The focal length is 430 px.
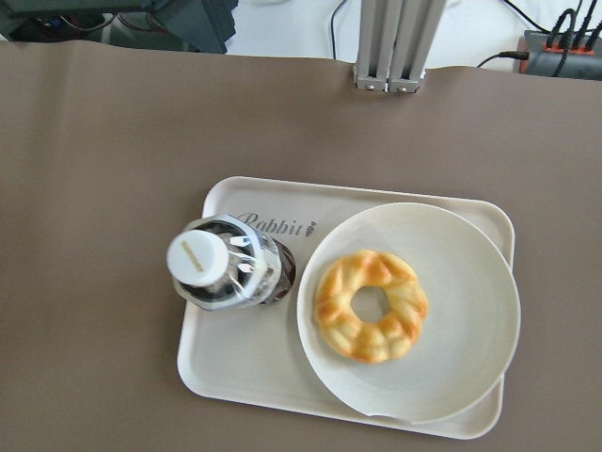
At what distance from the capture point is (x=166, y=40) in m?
0.576

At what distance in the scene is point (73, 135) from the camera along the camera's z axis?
49.5 centimetres

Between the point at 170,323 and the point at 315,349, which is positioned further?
the point at 170,323

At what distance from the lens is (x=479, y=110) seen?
448 millimetres

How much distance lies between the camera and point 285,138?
1.532 feet

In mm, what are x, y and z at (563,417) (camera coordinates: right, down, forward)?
(239, 176, 395)

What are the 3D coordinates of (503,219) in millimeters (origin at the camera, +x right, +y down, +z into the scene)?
(194, -5, 419)

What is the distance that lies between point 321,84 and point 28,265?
1.232 ft

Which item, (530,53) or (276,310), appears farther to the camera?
(530,53)

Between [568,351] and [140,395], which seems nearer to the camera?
[568,351]

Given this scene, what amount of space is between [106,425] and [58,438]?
0.174 feet

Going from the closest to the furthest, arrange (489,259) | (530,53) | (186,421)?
1. (489,259)
2. (186,421)
3. (530,53)

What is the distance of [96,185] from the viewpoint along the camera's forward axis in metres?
0.482

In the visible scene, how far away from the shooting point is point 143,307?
1.490ft

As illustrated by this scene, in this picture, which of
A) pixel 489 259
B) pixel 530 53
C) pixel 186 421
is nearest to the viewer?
pixel 489 259

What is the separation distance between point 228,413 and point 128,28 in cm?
51.1

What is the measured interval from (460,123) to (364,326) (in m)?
0.229

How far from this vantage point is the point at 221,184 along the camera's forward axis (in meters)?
0.456

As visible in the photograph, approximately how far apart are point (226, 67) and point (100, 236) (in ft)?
0.764

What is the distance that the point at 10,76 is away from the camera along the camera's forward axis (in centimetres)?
51.6

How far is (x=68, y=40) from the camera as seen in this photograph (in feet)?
2.001

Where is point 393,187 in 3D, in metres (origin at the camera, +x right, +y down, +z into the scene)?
(0.094, -0.038, 0.445)

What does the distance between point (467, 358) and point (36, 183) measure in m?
0.493
